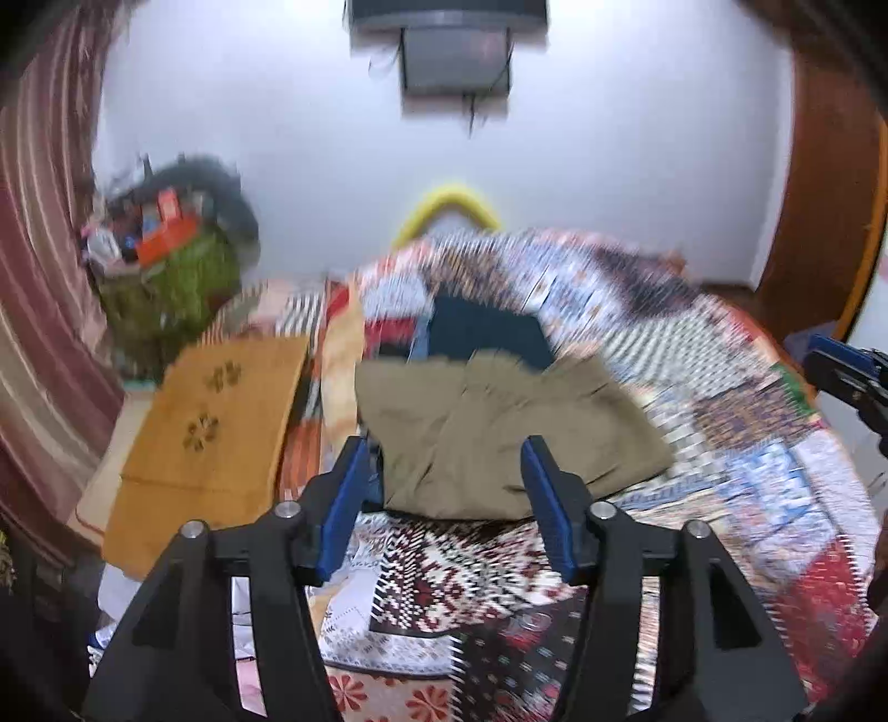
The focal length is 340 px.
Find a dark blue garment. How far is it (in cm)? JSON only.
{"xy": [487, 334], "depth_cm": 47.0}
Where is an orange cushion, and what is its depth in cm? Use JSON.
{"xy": [211, 443], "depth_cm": 42.9}
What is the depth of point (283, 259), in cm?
137.8
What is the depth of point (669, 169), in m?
1.199
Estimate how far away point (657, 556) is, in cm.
6.3
